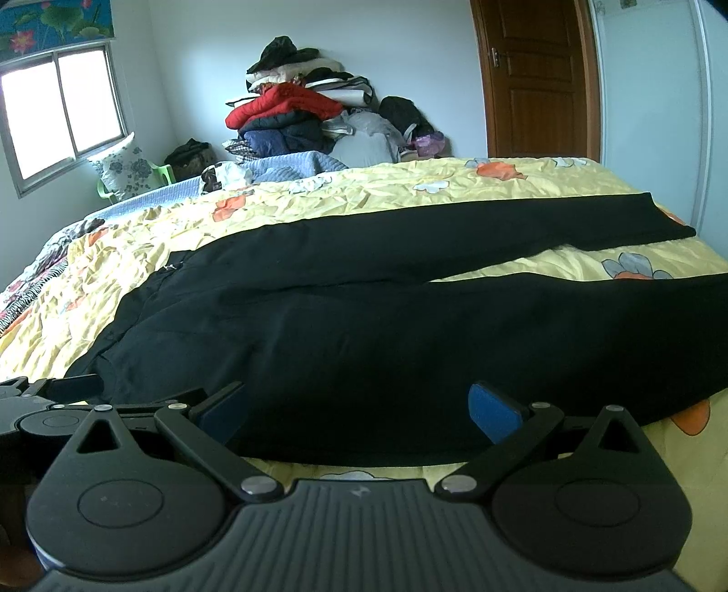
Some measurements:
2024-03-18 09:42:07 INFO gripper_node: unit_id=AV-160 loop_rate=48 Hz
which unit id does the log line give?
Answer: AV-160
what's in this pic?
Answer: A pair of black pants laid out on a bed, seen past a black gripper, with a pile of clothes and bedding at the back of the room.
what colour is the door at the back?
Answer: brown
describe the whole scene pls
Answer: It's a bedroom seen from a gripper camera, with dark pants spread across a patterned bed. Behind the bed there's a heap of folded clothes and bedding against a pale wall. There's a bright window on the left and a closed door on the right.
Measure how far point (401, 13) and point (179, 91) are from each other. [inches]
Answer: 75.6
